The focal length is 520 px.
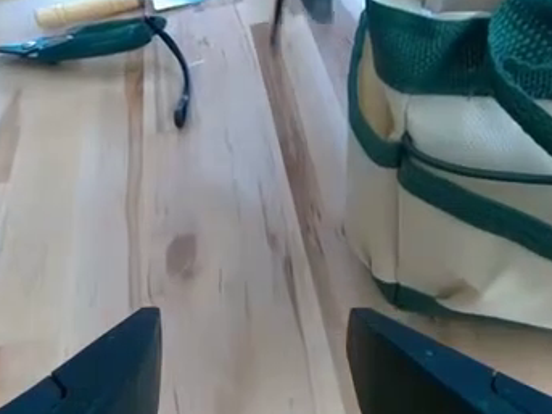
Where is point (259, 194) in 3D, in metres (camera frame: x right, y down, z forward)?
(-0.010, -0.007, 0.307)

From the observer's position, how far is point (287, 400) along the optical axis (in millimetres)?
223

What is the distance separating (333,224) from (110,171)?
0.490 feet

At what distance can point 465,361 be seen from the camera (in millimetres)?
82

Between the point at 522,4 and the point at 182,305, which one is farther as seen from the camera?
the point at 182,305

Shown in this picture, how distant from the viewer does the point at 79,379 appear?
69 mm

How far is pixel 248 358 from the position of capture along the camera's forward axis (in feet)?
0.779

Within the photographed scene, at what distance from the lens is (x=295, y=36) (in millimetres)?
414

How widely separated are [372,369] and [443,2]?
15.7 centimetres

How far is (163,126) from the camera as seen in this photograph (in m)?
0.358

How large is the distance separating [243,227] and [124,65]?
0.203 m

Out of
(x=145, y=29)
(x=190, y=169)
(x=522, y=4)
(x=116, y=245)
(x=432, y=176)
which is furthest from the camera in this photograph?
(x=145, y=29)

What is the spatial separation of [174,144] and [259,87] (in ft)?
0.250

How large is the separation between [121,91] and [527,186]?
31.2cm

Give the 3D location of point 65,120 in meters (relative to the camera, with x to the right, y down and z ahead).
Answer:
(-0.156, -0.064, 0.373)

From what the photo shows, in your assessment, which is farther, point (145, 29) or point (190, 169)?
point (145, 29)

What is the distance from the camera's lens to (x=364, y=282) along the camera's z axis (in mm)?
261

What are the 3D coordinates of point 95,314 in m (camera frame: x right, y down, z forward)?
(-0.094, 0.056, 0.259)

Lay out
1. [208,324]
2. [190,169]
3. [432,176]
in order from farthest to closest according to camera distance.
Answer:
[190,169], [208,324], [432,176]

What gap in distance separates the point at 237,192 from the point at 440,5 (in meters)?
0.150

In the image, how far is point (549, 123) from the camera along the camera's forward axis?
0.469 feet

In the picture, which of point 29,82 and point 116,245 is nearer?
point 116,245

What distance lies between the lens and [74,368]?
2.84 inches
